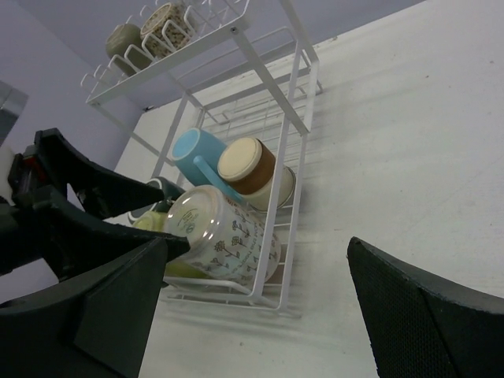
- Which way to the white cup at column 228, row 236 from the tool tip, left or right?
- left
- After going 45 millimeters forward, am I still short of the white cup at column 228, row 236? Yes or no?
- yes
